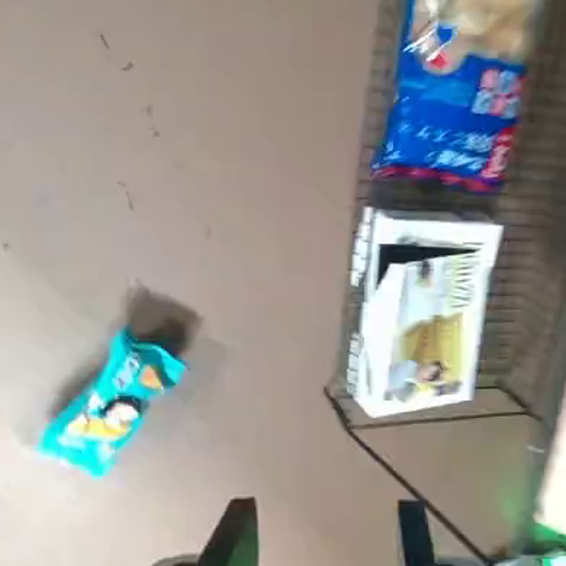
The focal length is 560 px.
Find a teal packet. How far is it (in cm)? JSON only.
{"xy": [99, 423], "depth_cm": 40.4}
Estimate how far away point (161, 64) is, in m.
0.361
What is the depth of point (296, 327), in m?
0.464
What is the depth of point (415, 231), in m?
0.404
